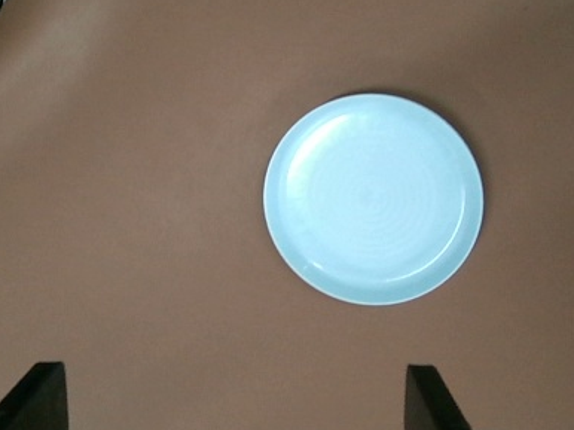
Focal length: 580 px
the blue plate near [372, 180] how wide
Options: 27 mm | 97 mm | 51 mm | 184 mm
184 mm
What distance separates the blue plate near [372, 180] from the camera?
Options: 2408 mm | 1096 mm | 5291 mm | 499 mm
499 mm
